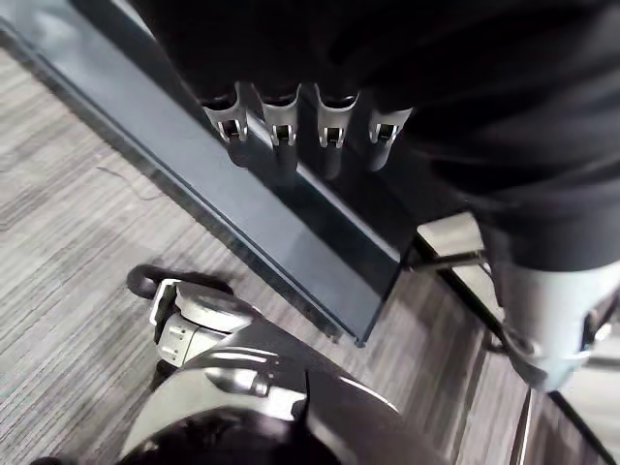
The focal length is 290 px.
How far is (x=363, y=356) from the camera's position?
744 millimetres

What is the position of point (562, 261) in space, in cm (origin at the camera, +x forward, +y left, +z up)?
(7.9, -6.5, -0.5)

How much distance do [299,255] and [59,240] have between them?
0.402 meters

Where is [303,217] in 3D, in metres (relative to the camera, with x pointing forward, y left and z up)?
(0.583, 0.031, 0.047)

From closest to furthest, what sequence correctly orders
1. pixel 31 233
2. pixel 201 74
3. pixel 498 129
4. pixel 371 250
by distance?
pixel 498 129
pixel 201 74
pixel 31 233
pixel 371 250

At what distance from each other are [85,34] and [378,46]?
604 mm

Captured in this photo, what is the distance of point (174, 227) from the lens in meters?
0.579

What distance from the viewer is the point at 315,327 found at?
27.21 inches

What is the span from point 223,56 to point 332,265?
21.06 inches

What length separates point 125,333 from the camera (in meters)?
0.511

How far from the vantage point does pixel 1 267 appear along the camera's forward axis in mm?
448

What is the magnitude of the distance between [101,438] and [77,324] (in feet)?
0.610

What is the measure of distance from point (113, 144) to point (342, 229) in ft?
1.527

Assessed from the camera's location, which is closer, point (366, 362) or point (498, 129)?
point (498, 129)

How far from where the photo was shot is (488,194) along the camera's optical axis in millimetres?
73

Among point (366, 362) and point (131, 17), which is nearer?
point (131, 17)

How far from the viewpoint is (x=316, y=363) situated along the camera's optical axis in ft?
0.603

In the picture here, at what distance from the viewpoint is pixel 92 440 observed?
0.463m

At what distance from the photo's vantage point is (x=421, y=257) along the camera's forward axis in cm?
92.1

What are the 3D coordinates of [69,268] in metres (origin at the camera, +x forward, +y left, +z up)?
(0.489, 0.415, -0.046)

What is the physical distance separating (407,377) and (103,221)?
78.9 cm

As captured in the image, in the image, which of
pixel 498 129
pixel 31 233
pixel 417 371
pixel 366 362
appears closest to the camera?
pixel 498 129

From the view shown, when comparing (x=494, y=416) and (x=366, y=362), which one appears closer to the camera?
(x=366, y=362)
